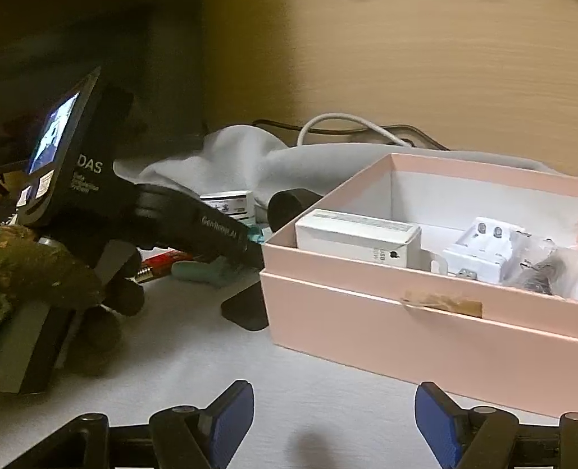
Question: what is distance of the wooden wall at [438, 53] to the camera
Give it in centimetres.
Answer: 44 centimetres.

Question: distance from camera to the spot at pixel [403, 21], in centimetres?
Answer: 45 centimetres.

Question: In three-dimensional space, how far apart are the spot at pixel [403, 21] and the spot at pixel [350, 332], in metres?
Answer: 0.40 metres.

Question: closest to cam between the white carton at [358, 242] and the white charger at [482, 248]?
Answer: The white carton.

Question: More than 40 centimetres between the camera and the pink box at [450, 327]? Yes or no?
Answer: No.

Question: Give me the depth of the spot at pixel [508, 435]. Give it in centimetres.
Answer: 7 centimetres.

